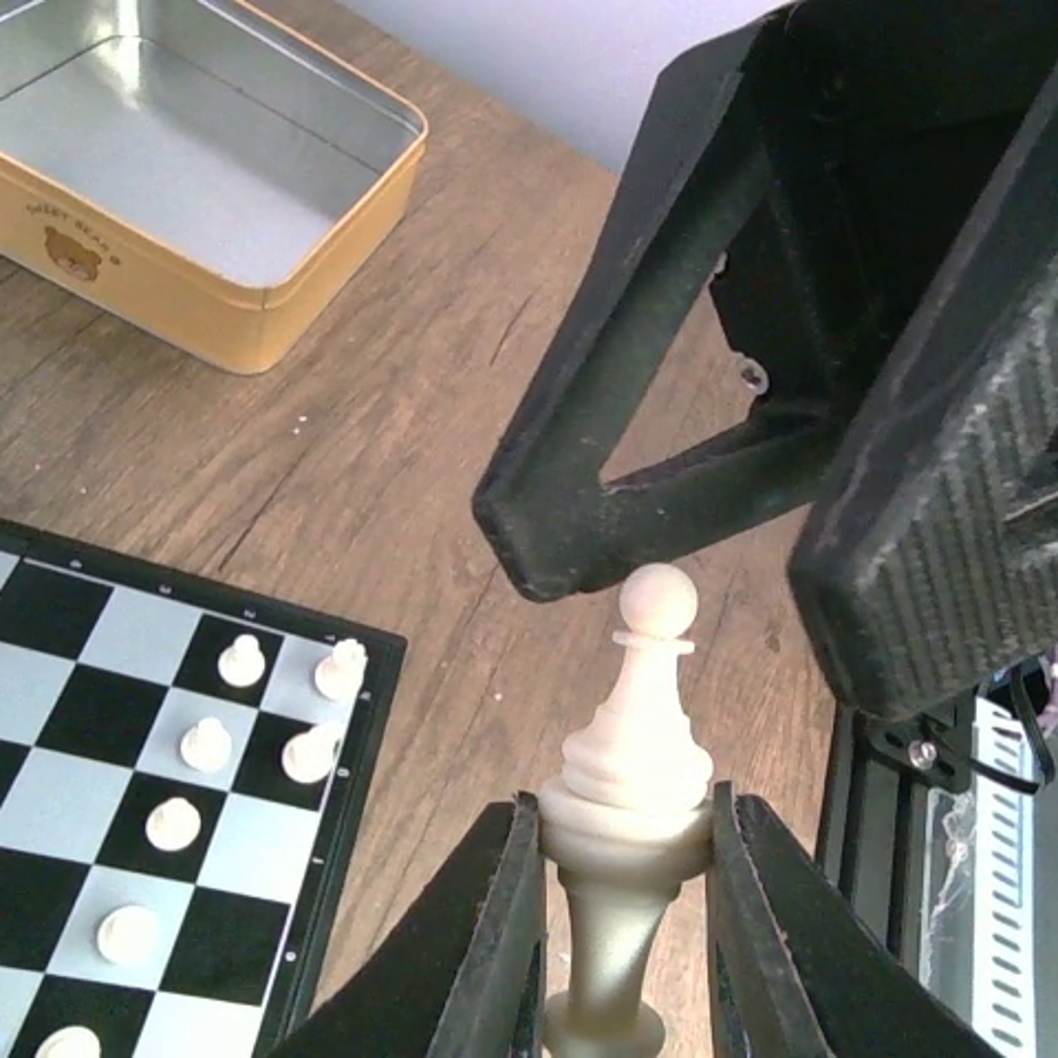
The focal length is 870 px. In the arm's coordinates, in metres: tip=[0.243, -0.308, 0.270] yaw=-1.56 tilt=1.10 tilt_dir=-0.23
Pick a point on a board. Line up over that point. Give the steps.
Board: pixel (62, 655)
Going straight down, the gripper lands at: (627, 851)
Offset right in the image ≈ -0.109 m
Offset up in the image ≈ 0.113 m
Image right, in the arm's axes = (cos(yaw), sin(yaw)) = (cos(-1.56), sin(-1.56)) = (0.011, -1.000)
Image up, in the arm's axes = (-sin(yaw), cos(yaw)) = (1.000, 0.011)
Move = offset right * image right + offset up * image up = -0.109 * (0.011, -1.000) + 0.113 * (1.000, 0.011) = (0.112, 0.110) m
Target = tip + move = (0.243, -0.308) + (0.112, 0.110) = (0.355, -0.198) m
Distance to move = sqrt(0.112^2 + 0.110^2) = 0.157 m
Lined up to begin with (within 0.02 m)? 0.157 >= 0.02, so no
